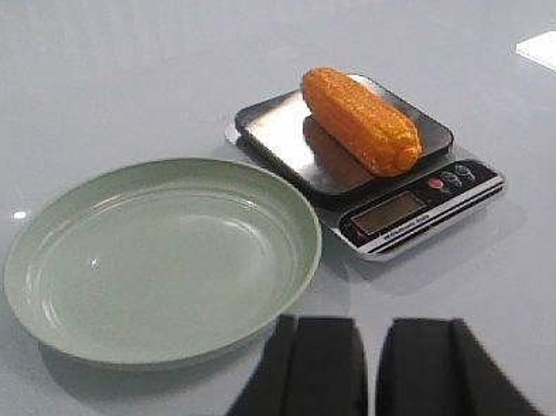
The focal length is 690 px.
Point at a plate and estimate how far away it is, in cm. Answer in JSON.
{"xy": [163, 263], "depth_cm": 47.2}
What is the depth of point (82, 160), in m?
0.576
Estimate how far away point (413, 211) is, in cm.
49.7
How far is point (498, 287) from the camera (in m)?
0.477
